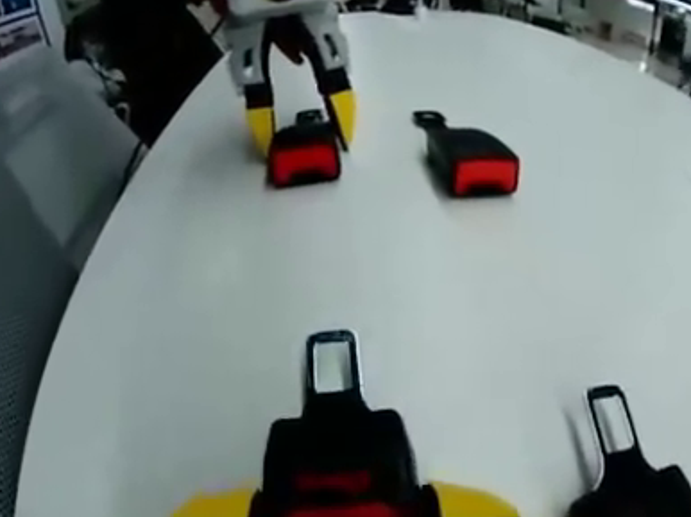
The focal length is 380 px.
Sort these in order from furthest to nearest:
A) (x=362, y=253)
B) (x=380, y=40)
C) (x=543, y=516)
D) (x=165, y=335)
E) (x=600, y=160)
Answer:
(x=380, y=40) > (x=600, y=160) > (x=362, y=253) > (x=165, y=335) > (x=543, y=516)

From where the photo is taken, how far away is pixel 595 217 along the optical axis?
220mm

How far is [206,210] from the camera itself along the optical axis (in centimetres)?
26.1

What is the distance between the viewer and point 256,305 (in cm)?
18.6

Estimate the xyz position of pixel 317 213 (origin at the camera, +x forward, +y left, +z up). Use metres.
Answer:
(0.239, 0.017, 0.029)

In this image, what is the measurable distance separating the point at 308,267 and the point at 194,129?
0.302 meters

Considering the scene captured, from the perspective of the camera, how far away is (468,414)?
0.133 m

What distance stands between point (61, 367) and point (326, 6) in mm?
317

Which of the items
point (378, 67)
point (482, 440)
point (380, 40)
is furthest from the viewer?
point (380, 40)

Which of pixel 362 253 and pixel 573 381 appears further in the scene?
pixel 362 253

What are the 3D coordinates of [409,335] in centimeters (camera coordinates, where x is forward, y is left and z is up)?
(16.4, -2.8, -3.4)

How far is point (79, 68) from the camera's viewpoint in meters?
1.333

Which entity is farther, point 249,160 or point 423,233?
point 249,160

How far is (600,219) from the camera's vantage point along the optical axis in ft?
0.717

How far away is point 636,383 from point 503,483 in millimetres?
85

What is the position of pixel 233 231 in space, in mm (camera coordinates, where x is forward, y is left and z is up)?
(236, 71, 19)

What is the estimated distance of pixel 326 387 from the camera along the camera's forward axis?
147 mm

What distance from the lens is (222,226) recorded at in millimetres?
242

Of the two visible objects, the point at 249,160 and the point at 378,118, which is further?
the point at 378,118

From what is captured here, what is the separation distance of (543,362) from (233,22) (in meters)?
0.311

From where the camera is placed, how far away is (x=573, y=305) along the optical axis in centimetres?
16.7

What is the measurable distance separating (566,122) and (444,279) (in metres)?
0.308

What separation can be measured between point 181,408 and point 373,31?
3.274 feet
